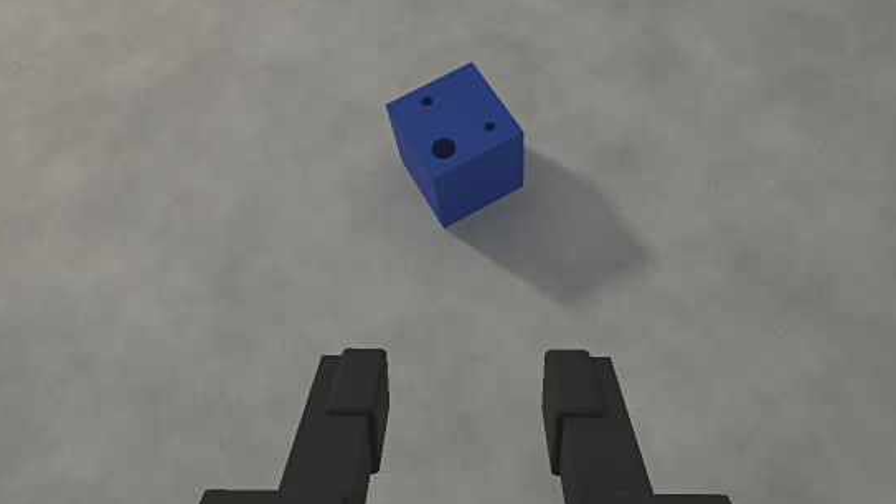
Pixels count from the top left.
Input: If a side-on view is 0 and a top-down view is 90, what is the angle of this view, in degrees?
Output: 66°
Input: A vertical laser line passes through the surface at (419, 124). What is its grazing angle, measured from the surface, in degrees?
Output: 90°
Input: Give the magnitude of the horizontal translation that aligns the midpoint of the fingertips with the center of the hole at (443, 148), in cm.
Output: 18 centimetres
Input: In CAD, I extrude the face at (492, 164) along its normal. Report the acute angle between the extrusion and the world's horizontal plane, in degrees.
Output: 0°
